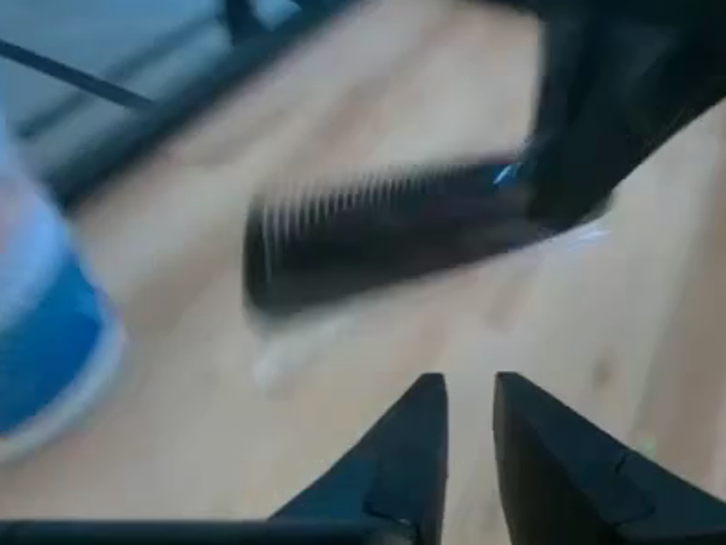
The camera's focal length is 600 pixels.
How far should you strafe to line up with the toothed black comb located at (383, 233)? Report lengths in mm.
Taken left-right from the claw, the toothed black comb located at (383, 233) is located 21 millimetres left.
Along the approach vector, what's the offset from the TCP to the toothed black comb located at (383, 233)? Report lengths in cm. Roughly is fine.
Ignoring sideways offset, the toothed black comb located at (383, 233) is ahead of the fingertips along the tool axis by 6 centimetres.
